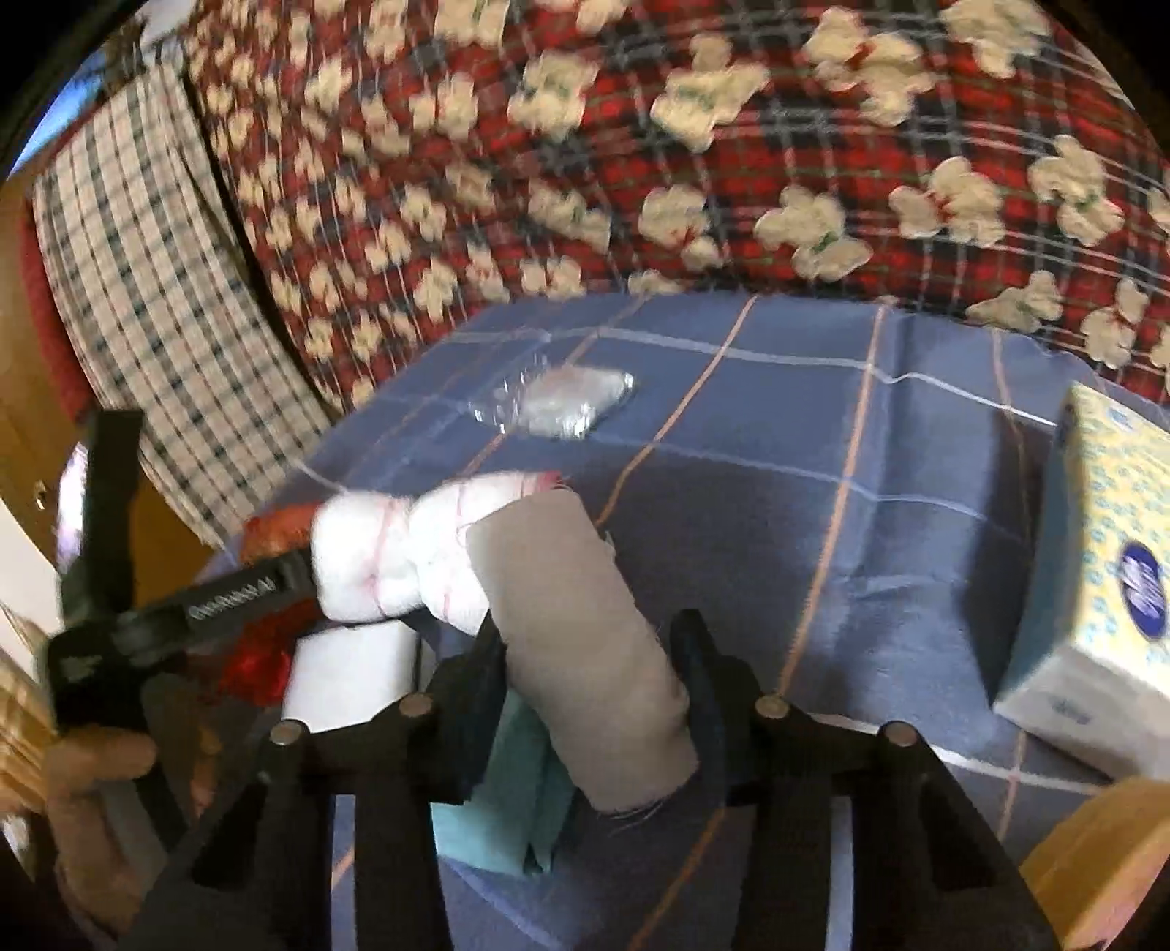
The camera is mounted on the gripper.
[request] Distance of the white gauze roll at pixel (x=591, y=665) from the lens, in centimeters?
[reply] The camera is 9 cm from the white gauze roll at pixel (x=591, y=665).
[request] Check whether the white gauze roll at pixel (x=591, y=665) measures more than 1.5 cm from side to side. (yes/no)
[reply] Yes
